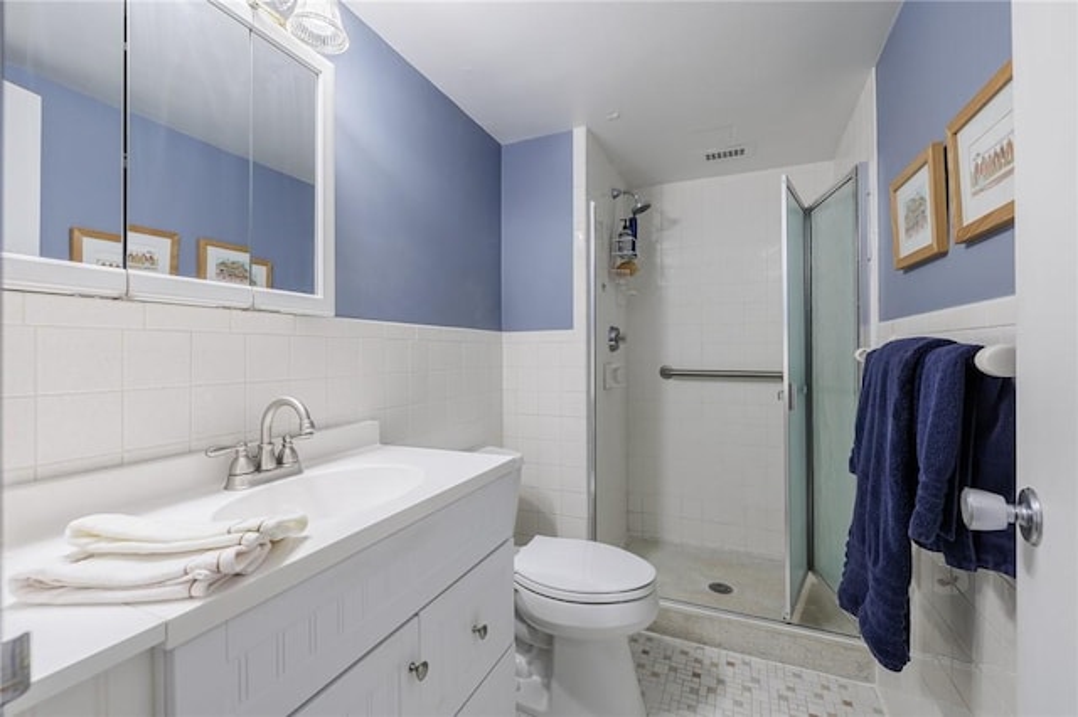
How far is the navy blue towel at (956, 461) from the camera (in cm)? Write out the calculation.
Edges: (962, 344), (962, 569)
Real size ≈ 37.6 cm
Size in the image = 569 - 344 = 225 px
Focal length ≈ 500 px
Depth = focal length × real size / size in the image = 500 × 37.6 / 225 = 83.6 cm
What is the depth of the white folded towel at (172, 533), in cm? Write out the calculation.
Edges: (65, 535), (301, 535)
Real size ≈ 31.2 cm
Size in the image = 301 - 65 = 236 px
Depth = focal length × real size / size in the image = 500 × 31.2 / 236 = 66.1 cm
